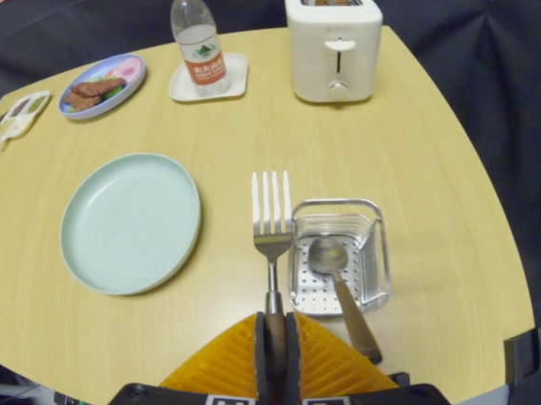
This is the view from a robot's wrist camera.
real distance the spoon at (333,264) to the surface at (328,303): 1.8 in
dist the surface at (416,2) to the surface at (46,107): 39.3 in
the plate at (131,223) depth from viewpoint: 14.1 in
